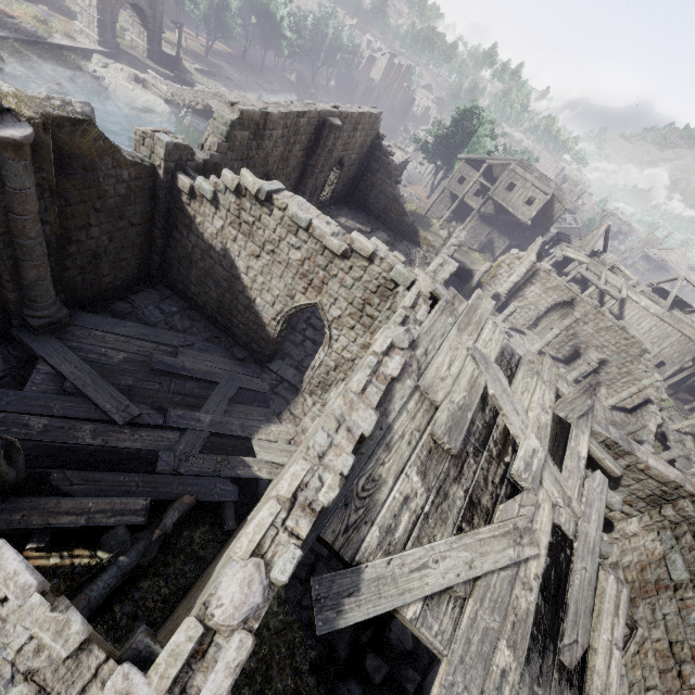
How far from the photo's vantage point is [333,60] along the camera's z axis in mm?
73938

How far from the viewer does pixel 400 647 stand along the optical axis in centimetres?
943

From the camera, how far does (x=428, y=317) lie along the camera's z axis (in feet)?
27.8

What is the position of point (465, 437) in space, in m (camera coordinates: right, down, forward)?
(2.50, 1.90, 7.37)

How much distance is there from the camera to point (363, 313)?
11.1m

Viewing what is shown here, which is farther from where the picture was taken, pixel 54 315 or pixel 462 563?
pixel 54 315

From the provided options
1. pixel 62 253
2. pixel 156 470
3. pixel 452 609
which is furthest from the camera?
pixel 62 253

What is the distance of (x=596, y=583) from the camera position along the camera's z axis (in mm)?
7316

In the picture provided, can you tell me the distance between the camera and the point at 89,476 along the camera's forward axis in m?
8.65

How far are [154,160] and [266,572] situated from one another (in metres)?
12.4

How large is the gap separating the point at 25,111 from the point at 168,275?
7.09 m

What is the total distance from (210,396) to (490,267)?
21.3 meters

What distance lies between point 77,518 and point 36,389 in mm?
3876

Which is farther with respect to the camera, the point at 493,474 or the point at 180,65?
the point at 180,65

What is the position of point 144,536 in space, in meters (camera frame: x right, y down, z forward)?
(-4.82, 4.51, 8.27)

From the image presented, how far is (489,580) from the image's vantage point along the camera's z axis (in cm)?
606

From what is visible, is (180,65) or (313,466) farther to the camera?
(180,65)

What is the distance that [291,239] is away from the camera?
35.5ft

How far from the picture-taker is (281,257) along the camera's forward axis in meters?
11.4

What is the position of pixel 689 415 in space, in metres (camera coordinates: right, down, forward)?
(35.17, 6.99, 35.78)

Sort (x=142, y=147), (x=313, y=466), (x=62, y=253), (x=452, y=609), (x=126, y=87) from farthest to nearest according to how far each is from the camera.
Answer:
(x=126, y=87) → (x=142, y=147) → (x=62, y=253) → (x=452, y=609) → (x=313, y=466)

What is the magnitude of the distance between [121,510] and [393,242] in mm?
24528

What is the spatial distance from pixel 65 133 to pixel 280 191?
207 inches
